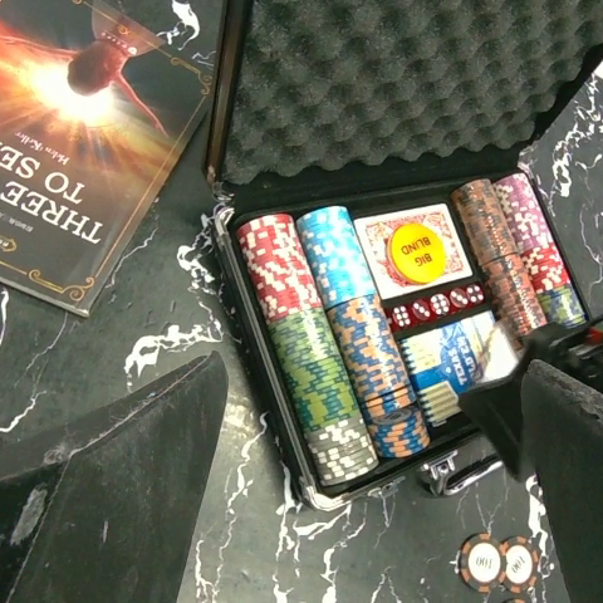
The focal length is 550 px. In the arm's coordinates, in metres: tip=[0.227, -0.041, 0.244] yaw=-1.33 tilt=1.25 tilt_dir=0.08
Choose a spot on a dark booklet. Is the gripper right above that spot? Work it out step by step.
Dark booklet: pixel (20, 145)
Going straight down, the gripper lands at: (211, 440)
Offset right in the picture ≈ -0.137 m
Offset up in the picture ≈ 0.172 m
Picture right, in the arm's axes = (cos(yaw), sin(yaw)) = (cos(-1.33), sin(-1.33)) = (0.238, -0.971)
Picture up, in the arm's axes = (-sin(yaw), cos(yaw)) = (0.971, 0.238)
Move = offset right × picture right + offset up × picture up = -0.137 × (0.238, -0.971) + 0.172 × (0.971, 0.238) = (0.134, 0.174) m
Target = tip + move = (0.227, -0.041) + (0.134, 0.174) = (0.361, 0.133) m
Length of the move = √(0.134² + 0.174²) = 0.220 m
Lined up (within 0.02 m)? 0.220 ≥ 0.02, so no
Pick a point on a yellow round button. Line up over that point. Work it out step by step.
Yellow round button: pixel (416, 245)
Going straight down, the gripper lands at: (211, 440)
Offset right in the picture ≈ 0.133 m
Offset up in the picture ≈ 0.150 m
Picture right, in the arm's axes = (cos(yaw), sin(yaw)) = (cos(-1.33), sin(-1.33)) = (0.238, -0.971)
Picture up, in the arm's axes = (-sin(yaw), cos(yaw)) = (0.971, 0.238)
Move = offset right × picture right + offset up × picture up = 0.133 × (0.238, -0.971) + 0.150 × (0.971, 0.238) = (0.177, -0.093) m
Target = tip + move = (0.227, -0.041) + (0.177, -0.093) = (0.404, -0.134) m
Length of the move = √(0.177² + (-0.093)²) = 0.200 m
Lined up to begin with (within 0.02 m)? 0.200 ≥ 0.02, so no
